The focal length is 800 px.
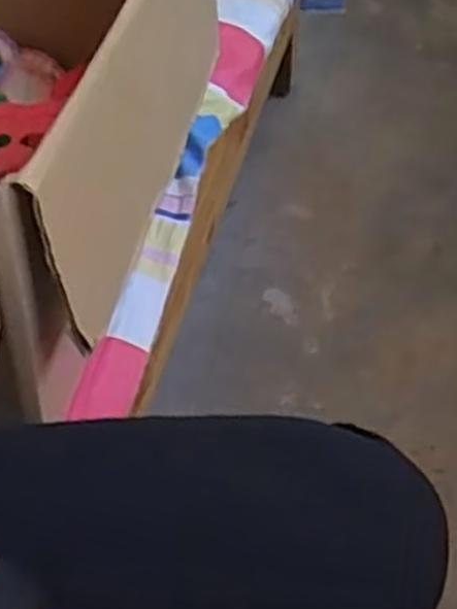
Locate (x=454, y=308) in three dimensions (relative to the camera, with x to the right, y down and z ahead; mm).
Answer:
(295, 5, 1014)

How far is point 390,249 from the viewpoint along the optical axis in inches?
42.17

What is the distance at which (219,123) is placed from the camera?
0.730 metres

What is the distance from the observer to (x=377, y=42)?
1.374 m

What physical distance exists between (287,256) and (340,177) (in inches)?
7.26

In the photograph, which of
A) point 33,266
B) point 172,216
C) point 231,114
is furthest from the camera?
point 231,114

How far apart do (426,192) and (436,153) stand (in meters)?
0.093

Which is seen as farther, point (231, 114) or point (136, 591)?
point (231, 114)

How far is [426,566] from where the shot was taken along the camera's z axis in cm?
31.9

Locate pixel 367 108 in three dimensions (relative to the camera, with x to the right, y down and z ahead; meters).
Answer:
(0.235, -0.330, 1.319)

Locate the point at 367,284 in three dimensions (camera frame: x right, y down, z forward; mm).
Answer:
(185, -26, 1038)

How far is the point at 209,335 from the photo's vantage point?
101.9 cm

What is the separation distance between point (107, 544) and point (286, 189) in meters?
0.917

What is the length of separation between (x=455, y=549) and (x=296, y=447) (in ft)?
1.784

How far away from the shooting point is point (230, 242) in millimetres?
1074

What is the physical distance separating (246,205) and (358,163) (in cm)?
19.1

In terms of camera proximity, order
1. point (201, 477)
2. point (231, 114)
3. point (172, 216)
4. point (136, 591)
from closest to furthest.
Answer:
point (136, 591) → point (201, 477) → point (172, 216) → point (231, 114)

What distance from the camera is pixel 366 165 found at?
1.174m

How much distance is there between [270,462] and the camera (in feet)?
1.136

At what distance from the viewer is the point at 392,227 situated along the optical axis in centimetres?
109.6

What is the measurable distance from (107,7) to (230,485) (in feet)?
1.474

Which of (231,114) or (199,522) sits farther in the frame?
(231,114)

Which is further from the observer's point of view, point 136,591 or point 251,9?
point 251,9
